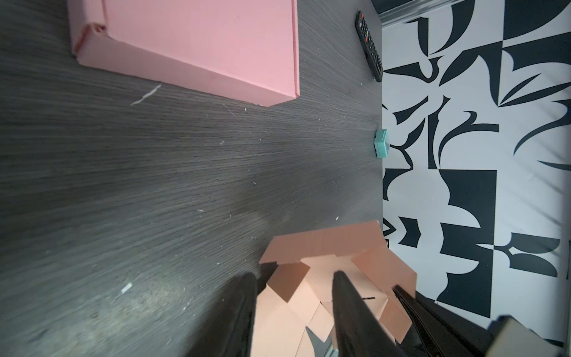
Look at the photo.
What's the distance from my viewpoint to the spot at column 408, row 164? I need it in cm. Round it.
The camera is 69 cm from the spot at column 408, row 164.
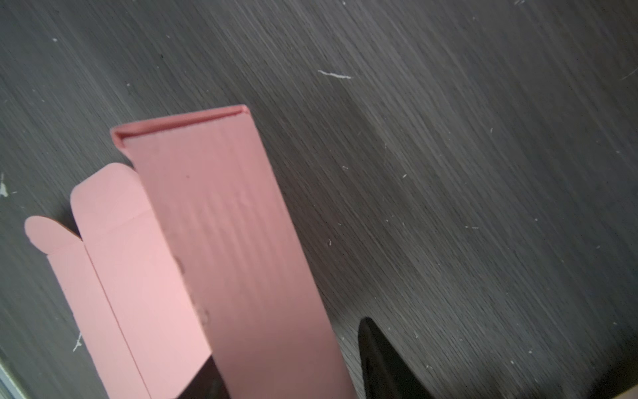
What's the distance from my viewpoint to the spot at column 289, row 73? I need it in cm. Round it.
The camera is 16 cm from the spot at column 289, row 73.
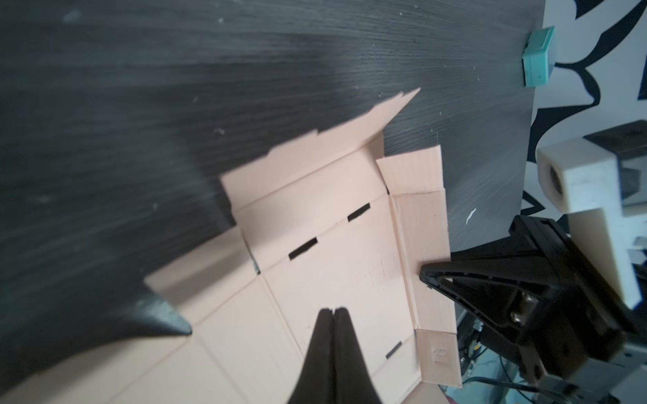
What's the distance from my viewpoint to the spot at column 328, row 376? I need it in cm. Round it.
The camera is 6 cm from the spot at column 328, row 376.
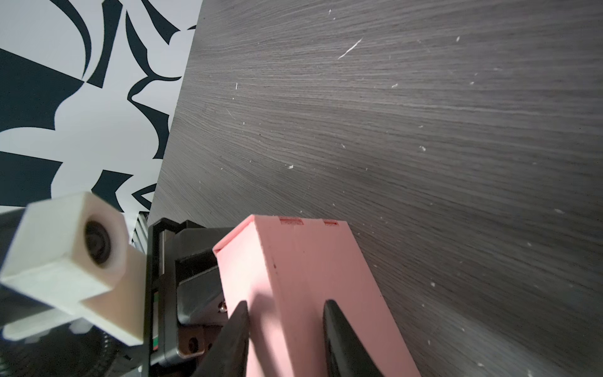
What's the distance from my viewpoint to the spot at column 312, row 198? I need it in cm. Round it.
The camera is 20 cm from the spot at column 312, row 198.
